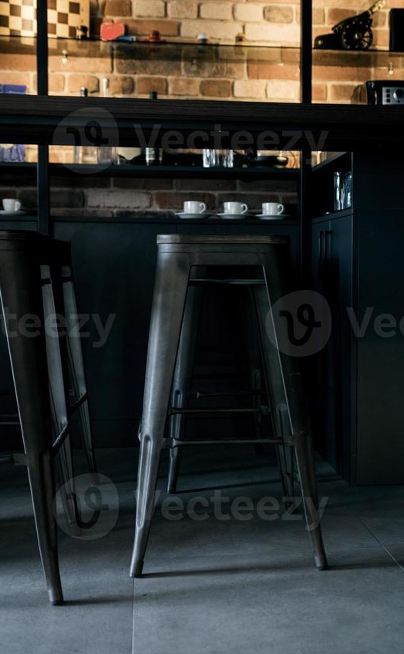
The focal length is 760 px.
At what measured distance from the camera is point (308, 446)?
1750 millimetres

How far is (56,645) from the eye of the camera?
1387 mm

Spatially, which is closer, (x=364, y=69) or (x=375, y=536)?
(x=375, y=536)

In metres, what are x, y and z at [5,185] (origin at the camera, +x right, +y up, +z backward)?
(-0.79, 0.57, -3.07)

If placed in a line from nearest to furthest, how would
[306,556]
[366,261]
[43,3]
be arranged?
[306,556] → [366,261] → [43,3]

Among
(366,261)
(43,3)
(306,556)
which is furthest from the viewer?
(43,3)

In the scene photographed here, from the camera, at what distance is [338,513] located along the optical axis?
214 centimetres

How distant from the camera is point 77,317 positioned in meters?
2.54

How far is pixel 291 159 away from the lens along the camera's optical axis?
320 centimetres

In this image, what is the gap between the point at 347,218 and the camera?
2388 millimetres

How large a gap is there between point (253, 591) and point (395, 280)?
3.77ft

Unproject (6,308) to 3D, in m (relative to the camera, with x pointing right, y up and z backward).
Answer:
(-0.40, 0.04, -1.56)

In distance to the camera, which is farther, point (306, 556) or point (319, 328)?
point (319, 328)

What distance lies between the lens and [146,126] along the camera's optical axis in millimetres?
1793

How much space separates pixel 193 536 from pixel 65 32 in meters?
2.09

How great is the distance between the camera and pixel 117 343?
2.90 meters

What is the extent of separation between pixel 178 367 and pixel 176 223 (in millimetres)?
714

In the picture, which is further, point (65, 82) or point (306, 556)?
point (65, 82)

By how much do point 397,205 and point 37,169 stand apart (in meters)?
1.35

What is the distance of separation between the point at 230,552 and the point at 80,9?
7.45 feet

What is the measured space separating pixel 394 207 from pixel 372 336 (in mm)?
404

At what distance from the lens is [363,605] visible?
60.6 inches

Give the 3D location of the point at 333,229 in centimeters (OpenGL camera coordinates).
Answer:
(44, 33, -257)
